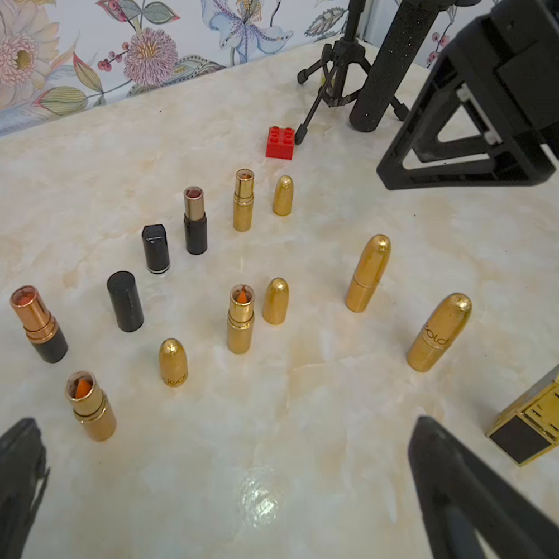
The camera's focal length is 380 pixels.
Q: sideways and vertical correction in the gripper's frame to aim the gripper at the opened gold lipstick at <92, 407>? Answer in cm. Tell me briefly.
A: Shift 7.6 centimetres to the left and 9.3 centimetres down.
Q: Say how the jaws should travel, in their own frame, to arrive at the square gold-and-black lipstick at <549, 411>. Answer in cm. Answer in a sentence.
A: Shift 17.7 centimetres to the right, 9.1 centimetres down and 8.0 centimetres forward.
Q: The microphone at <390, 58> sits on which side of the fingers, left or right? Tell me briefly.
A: Measured against the claw, the microphone at <390, 58> lies right.
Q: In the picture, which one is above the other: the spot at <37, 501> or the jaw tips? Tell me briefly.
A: In the picture, the jaw tips are above the spot at <37, 501>.
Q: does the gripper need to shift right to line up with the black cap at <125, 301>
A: no
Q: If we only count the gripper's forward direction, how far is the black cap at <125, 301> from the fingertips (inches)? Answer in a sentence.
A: The gripper's remaining advance to be level with the black cap at <125, 301> is 6.2 inches.
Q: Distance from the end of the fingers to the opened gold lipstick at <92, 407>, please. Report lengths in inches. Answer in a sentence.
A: Measured from the fingertips, the opened gold lipstick at <92, 407> is 5.8 inches away.
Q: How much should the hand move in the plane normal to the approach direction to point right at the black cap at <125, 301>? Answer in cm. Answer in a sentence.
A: The gripper should go 7.4 centimetres to the left and 7.9 centimetres down.
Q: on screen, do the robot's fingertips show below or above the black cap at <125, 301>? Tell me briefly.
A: The robot's fingertips appear below the black cap at <125, 301> in the photo.
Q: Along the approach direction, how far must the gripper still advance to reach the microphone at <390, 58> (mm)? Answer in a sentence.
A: Along the tool axis, the microphone at <390, 58> sits beyond the tool tip by 401 millimetres.
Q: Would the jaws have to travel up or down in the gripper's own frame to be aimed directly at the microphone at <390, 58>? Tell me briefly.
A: The gripper should go up.
